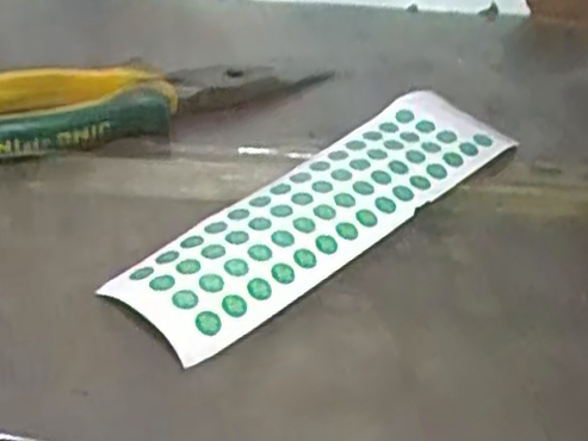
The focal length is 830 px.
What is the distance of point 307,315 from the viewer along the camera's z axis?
319 millimetres

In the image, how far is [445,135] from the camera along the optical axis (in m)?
0.408

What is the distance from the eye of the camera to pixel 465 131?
1.347 feet

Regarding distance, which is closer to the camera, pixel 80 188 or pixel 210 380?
pixel 210 380

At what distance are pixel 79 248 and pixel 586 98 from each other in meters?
0.372

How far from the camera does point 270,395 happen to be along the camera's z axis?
0.290m

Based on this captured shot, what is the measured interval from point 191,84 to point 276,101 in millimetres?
47

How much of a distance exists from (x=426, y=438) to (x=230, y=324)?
0.081 meters

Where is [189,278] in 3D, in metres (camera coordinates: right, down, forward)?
(-0.040, 0.022, 0.315)

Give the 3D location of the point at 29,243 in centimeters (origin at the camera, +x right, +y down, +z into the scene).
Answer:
(-10.4, 0.9, 32.8)

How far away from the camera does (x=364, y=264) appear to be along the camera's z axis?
340 mm

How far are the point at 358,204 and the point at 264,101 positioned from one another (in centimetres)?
9.7

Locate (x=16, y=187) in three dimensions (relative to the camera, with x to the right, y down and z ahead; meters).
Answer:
(-0.118, -0.014, 0.355)

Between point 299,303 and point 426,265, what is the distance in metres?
0.057

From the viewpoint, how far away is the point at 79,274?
320mm

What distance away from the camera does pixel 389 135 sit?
407mm

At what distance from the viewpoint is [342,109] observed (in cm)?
43.5

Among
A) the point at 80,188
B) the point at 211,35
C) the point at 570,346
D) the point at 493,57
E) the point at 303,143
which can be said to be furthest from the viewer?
the point at 493,57

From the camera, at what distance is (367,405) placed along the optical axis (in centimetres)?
28.7

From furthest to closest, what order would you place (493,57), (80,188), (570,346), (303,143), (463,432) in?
1. (493,57)
2. (303,143)
3. (80,188)
4. (570,346)
5. (463,432)

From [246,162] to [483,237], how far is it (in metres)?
0.114

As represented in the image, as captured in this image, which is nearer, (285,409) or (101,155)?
(285,409)

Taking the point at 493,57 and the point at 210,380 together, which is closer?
the point at 210,380
